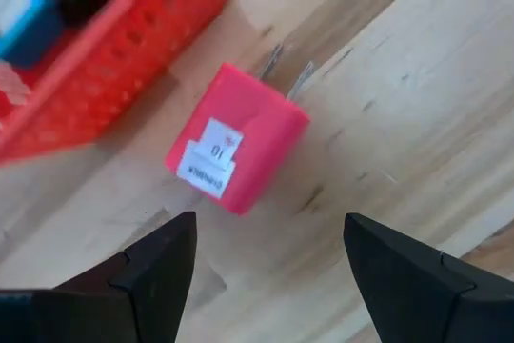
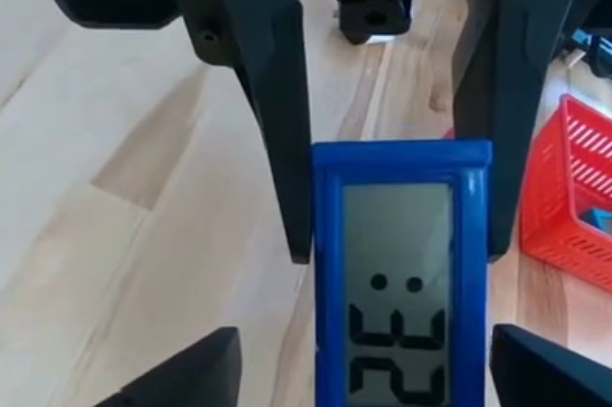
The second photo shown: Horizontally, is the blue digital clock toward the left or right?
right
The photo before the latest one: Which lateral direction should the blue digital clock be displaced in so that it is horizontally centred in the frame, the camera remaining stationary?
right
